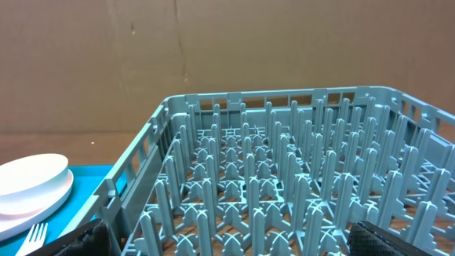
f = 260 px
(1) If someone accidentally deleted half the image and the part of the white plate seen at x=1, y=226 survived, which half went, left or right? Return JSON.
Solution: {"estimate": "right"}
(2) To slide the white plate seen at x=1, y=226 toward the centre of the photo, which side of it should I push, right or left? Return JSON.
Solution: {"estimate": "left"}
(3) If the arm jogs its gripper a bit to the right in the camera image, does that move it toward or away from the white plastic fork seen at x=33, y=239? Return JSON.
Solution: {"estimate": "away from"}
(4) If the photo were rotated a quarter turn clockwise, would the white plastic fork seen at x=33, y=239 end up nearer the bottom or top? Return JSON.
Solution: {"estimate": "top"}
